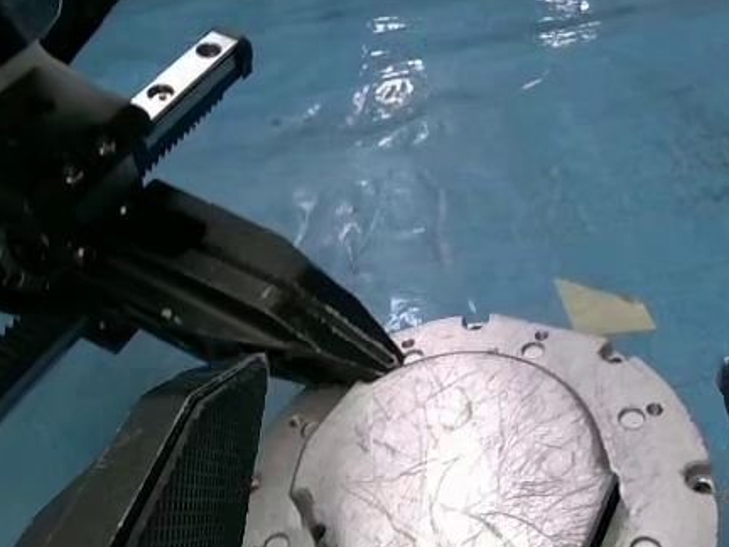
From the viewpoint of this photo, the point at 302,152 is 331mm away.
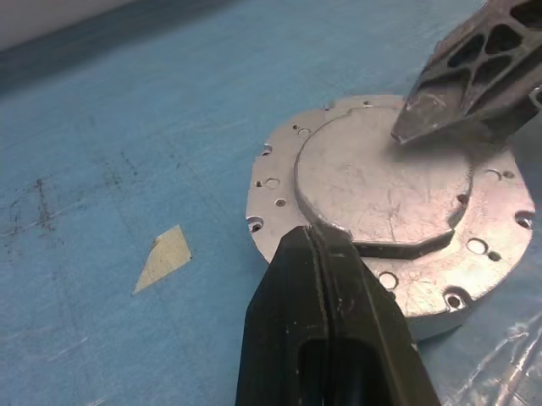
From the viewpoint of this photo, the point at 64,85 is 318mm away.
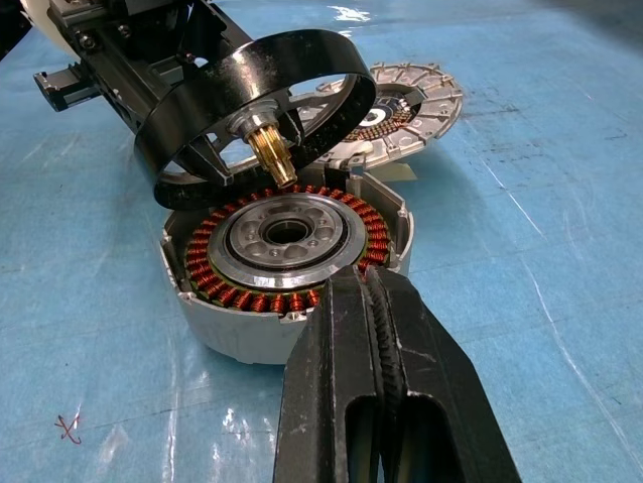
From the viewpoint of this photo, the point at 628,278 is 180mm away.
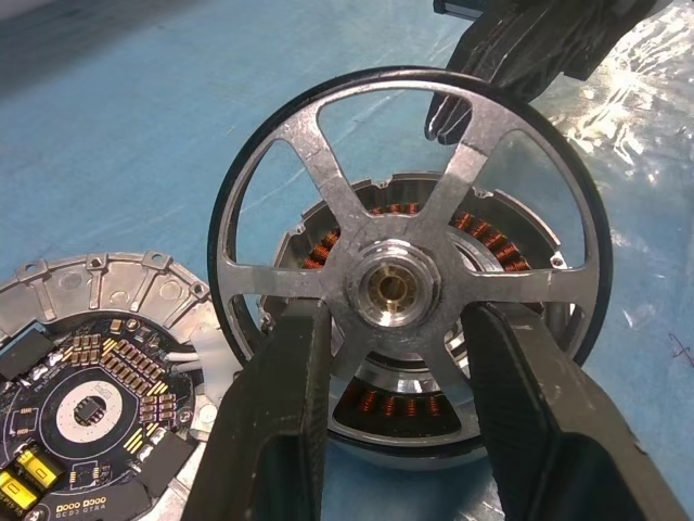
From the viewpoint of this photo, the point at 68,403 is 110mm away.
